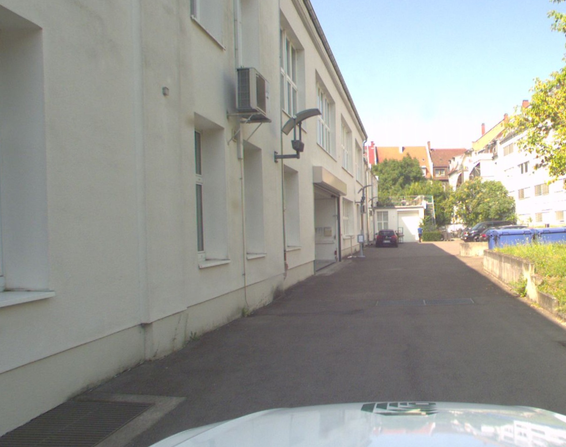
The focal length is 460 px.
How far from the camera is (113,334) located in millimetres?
5382

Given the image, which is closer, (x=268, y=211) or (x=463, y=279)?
(x=268, y=211)

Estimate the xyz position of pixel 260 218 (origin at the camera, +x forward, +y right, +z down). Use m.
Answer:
(10.39, -0.41, -0.12)

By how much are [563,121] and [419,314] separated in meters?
6.12

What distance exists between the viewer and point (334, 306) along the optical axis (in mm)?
9550

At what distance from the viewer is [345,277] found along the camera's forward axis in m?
14.6

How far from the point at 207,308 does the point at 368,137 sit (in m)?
29.6

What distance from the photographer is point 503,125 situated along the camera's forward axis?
429 inches

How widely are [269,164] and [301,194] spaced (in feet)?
12.3

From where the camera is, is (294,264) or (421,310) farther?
(294,264)

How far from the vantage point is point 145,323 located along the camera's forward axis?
587 centimetres

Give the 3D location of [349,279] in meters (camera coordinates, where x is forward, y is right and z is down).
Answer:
(14.14, 2.12, 1.72)

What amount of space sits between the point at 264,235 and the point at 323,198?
12236 millimetres

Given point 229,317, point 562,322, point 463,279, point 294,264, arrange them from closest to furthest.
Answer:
point 562,322
point 229,317
point 463,279
point 294,264

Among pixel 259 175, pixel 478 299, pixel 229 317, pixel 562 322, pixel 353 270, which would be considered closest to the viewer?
pixel 562 322

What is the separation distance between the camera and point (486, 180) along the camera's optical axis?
54699 millimetres

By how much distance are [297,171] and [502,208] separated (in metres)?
43.7

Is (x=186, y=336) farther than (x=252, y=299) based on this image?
No

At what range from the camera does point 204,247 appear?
8378mm

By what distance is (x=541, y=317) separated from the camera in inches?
278

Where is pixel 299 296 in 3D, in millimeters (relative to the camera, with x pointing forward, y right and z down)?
(11270, 470, 1742)

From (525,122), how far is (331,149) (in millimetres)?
11662

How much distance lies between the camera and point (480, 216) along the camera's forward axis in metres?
53.1
